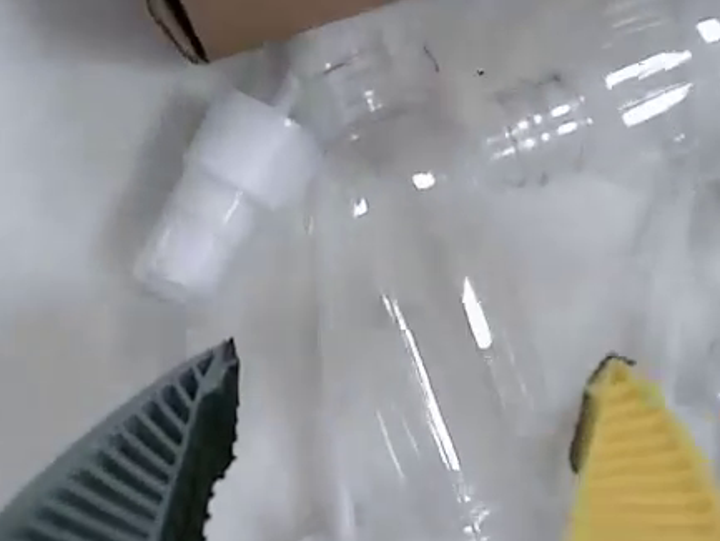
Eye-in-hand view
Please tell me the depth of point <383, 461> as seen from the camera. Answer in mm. Maybe 170 millimetres.
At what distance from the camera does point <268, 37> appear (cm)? Estimated at 16.1 centimetres.
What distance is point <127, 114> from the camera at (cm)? It's roughly 16.6 centimetres from the lens.
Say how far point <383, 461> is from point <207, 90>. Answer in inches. approx 3.7 inches
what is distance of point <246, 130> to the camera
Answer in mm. Estimated at 157 millimetres.
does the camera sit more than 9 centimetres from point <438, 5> Yes
